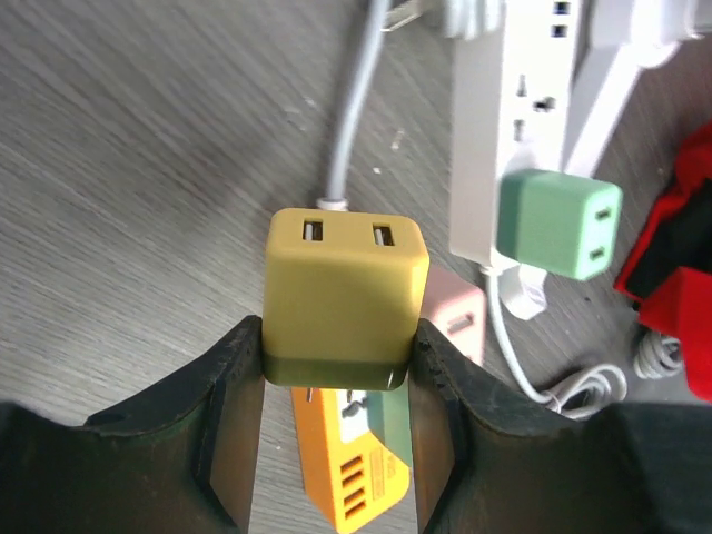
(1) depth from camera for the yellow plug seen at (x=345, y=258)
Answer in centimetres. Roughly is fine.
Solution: 11 cm
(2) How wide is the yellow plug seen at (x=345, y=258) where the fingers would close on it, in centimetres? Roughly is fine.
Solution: 4 cm
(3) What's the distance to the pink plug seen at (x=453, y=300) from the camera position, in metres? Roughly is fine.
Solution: 0.16 m
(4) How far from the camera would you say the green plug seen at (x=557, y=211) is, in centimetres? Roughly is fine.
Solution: 20 cm
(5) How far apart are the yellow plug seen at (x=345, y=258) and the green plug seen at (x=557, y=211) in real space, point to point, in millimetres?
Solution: 130 mm
